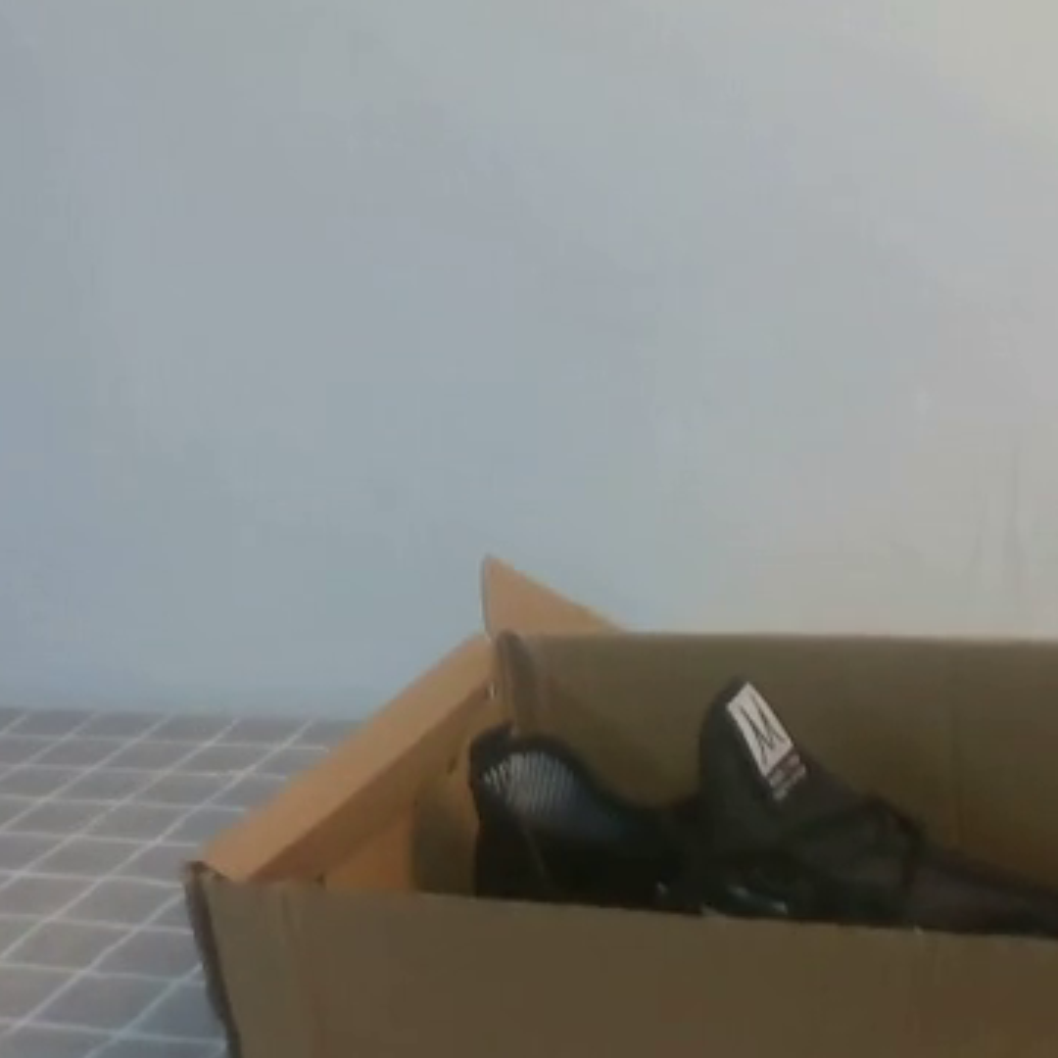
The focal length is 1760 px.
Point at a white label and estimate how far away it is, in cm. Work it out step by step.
Location: (768, 745)
Edges: (740, 691), (777, 761)
Size in the image = sqrt((777 - 740)^2 + (761 - 691)^2) = 79 px
Real size ≈ 2.8 cm
Depth = focal length * real size / size in the image = 1760 * 2.8 / 79 = 62.4 cm
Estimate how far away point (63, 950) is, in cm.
76.7
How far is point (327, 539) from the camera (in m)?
0.95
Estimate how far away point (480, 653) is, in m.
0.69
